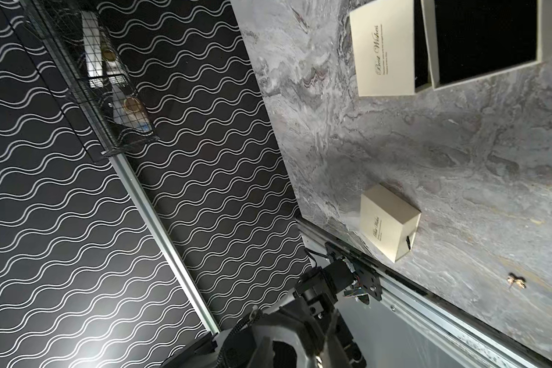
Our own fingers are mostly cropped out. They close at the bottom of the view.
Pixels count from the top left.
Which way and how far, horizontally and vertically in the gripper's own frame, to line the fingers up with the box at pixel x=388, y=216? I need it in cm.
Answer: 11.8 cm right and 7.0 cm down.
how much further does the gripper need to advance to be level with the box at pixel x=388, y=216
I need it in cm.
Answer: About 23.9 cm.
